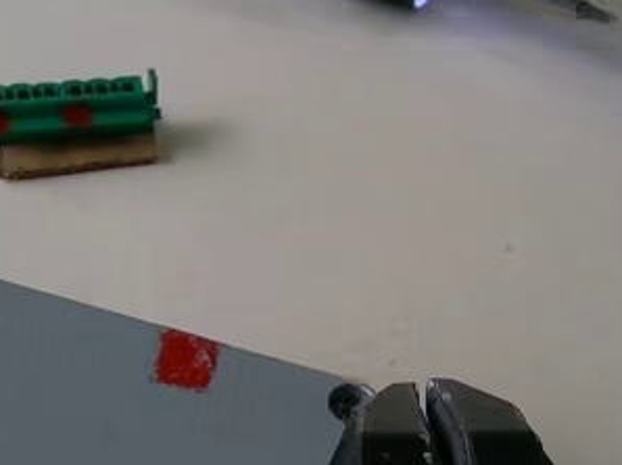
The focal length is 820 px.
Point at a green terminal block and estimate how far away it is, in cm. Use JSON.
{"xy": [76, 109], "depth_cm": 21.9}
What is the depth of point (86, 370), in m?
0.13
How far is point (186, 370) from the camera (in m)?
0.13
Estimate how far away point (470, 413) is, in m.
0.08
